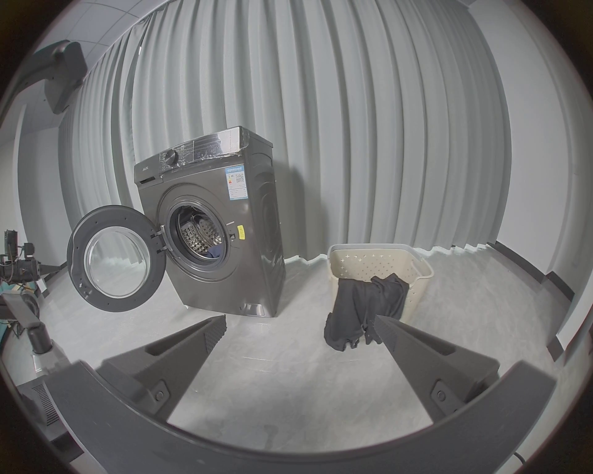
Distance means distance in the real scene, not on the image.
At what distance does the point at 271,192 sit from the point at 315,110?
2.124 feet

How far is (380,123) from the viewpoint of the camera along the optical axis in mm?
838

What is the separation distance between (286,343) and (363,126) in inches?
49.44

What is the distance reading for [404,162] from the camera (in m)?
0.930

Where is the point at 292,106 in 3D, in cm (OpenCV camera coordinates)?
(-2.6, -80.2, 82.4)

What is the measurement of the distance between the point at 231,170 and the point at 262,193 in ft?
0.586

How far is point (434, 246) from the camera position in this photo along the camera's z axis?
1163 millimetres

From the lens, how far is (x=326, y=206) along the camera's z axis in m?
1.110

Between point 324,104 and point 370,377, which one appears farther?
point 324,104

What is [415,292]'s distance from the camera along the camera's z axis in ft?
1.530

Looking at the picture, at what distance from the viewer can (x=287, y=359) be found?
556 millimetres

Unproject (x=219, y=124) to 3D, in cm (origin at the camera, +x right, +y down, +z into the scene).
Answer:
(-52.9, -77.1, 89.7)

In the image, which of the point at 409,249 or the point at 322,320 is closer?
the point at 409,249

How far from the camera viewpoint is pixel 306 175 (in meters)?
0.976

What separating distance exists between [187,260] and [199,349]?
30.44 inches

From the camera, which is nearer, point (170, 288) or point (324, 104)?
point (324, 104)

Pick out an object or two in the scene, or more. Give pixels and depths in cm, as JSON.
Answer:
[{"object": "basket", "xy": [380, 261], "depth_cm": 69.3}]

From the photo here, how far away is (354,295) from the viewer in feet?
1.503
